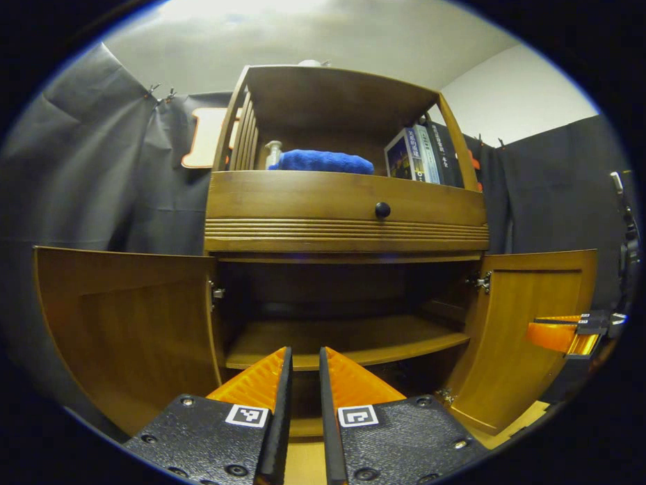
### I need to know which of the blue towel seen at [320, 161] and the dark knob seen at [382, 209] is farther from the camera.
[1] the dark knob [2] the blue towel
[2]

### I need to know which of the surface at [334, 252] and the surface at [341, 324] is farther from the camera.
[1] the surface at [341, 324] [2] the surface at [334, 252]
[1]

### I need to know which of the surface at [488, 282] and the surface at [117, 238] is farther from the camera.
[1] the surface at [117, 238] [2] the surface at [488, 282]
[1]

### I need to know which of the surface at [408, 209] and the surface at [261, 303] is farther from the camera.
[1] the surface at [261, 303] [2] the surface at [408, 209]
[1]

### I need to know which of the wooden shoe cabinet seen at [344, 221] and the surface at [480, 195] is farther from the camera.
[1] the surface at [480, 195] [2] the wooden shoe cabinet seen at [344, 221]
[1]

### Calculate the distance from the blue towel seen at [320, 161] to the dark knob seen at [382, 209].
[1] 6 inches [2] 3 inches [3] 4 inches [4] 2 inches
[1]

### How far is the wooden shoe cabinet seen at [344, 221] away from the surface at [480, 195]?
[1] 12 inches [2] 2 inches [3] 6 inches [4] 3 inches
[1]

